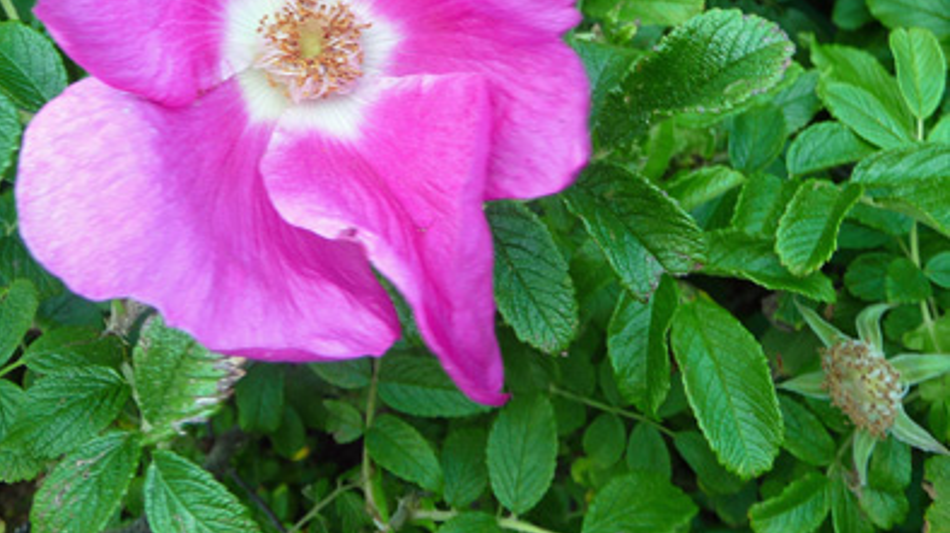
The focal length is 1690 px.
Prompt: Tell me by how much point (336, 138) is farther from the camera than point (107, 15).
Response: 0.043 m.

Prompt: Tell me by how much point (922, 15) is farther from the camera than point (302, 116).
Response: 0.094 m.

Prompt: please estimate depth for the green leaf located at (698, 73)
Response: 0.263 m.

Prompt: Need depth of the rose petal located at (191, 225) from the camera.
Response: 0.244 m.

